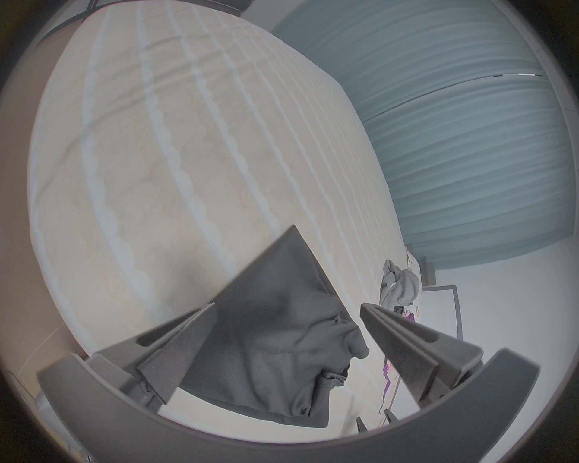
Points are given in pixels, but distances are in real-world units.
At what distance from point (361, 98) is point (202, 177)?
162.5cm

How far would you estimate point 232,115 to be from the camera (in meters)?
0.18

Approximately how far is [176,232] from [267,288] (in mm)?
107

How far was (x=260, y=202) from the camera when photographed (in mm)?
192

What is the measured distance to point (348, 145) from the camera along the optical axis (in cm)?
51.1

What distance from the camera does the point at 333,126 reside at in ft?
1.45

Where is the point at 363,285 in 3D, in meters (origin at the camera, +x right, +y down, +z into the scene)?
(0.193, 0.139, 0.370)

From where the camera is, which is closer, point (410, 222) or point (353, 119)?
point (353, 119)

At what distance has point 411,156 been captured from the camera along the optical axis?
1.07m

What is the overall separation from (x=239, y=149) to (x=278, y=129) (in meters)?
0.10

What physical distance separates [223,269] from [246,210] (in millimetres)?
71

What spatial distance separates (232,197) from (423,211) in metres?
1.72

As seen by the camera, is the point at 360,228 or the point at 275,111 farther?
the point at 360,228

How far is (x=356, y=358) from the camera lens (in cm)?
30.4

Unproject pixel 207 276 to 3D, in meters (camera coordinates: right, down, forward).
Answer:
(-0.075, 0.041, 0.133)

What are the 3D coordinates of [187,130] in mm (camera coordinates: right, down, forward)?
(-113, -113, 137)

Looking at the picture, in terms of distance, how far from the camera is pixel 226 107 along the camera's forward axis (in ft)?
0.57

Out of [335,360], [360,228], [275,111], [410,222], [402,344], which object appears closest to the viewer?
[402,344]

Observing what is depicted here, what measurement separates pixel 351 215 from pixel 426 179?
1.34m

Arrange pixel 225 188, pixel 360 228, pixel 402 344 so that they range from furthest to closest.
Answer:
pixel 360 228
pixel 225 188
pixel 402 344

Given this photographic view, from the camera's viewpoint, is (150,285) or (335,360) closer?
(150,285)

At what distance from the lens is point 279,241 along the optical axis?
0.635 feet

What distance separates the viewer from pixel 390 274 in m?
0.52
